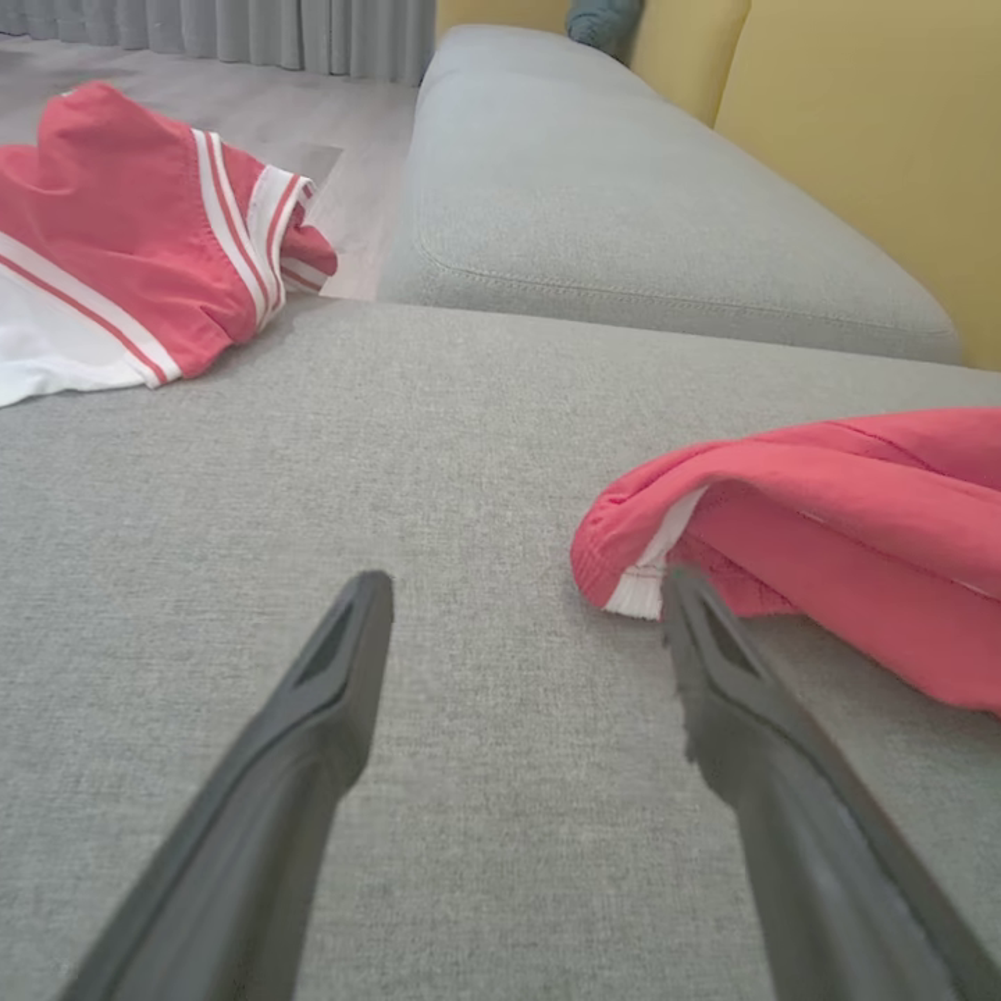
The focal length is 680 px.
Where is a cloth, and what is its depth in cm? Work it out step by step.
Pixel: (106, 248)
Opposite edges: (34, 145), (99, 388)
Size in the image = sqrt((99 - 34)^2 + (388 - 145)^2) = 252 px
True size ≈ 11.0 cm
Distance = focal length * true size / size in the image = 680 * 11.0 / 252 = 29.7 cm
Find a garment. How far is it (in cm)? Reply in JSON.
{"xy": [996, 540], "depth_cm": 18.3}
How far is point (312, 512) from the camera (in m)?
0.237
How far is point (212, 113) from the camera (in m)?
2.237
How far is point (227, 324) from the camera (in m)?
0.308
